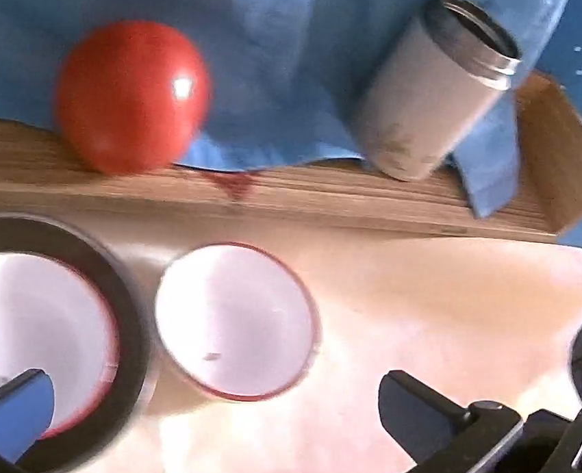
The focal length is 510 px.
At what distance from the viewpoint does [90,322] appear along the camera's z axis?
21.9 cm

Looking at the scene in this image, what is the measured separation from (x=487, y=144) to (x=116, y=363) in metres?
0.293

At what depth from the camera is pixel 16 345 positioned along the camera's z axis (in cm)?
21.0

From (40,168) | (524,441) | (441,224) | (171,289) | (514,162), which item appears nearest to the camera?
(524,441)

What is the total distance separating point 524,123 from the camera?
40.8 centimetres

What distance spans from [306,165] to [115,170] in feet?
0.380

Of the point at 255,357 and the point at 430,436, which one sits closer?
the point at 430,436

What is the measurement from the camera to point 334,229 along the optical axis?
0.324m

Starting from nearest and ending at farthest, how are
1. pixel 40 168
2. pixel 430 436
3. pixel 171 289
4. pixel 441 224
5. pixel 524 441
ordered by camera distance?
1. pixel 524 441
2. pixel 430 436
3. pixel 40 168
4. pixel 171 289
5. pixel 441 224

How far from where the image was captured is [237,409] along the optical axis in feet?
0.866

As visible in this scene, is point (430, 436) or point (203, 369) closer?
point (430, 436)

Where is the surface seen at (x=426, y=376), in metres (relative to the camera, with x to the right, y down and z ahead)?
(0.094, 0.093, 0.330)

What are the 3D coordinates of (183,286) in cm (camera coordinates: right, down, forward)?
(-5.7, 2.7, 26.8)

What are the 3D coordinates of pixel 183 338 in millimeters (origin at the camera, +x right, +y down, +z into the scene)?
(-57, 55, 267)

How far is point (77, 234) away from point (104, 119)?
0.061 meters

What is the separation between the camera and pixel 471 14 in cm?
26.5

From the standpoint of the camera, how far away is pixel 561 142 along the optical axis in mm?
377

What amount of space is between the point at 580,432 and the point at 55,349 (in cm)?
21.3

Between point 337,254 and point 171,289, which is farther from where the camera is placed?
point 337,254

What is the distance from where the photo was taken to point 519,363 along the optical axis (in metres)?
0.374

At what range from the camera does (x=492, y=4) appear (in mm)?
271

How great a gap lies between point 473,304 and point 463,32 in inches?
7.76

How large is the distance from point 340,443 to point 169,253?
0.493 feet
